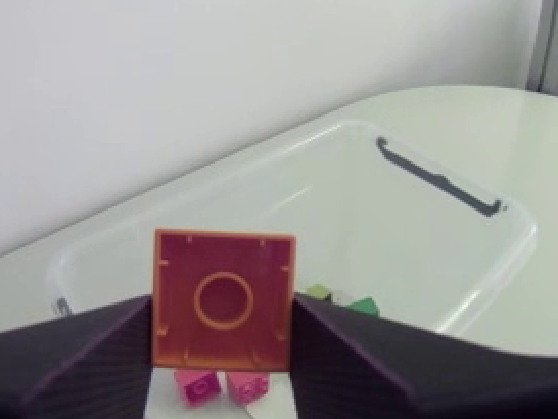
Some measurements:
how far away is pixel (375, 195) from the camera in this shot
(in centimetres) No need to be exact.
39
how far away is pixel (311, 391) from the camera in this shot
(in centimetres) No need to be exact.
9
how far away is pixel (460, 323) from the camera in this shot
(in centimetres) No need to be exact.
23
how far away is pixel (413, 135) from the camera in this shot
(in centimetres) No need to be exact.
72
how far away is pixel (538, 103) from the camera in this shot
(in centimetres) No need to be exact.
82
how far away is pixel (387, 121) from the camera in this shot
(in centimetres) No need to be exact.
76
